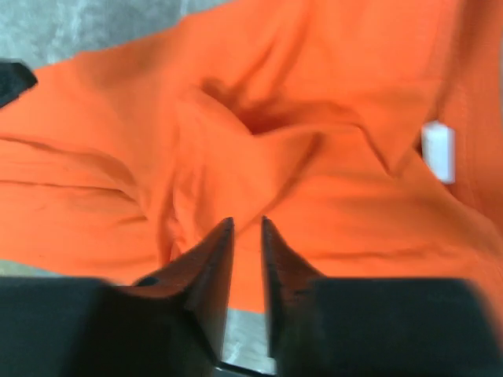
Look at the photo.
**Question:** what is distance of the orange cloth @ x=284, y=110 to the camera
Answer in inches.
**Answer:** Maybe 6.9 in.

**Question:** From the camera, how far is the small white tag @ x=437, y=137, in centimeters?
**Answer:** Depth: 14.0 cm.

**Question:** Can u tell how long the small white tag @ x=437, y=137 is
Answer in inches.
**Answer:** Roughly 1.1 in.

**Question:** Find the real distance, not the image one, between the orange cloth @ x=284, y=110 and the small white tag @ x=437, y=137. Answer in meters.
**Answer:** I get 0.078 m.

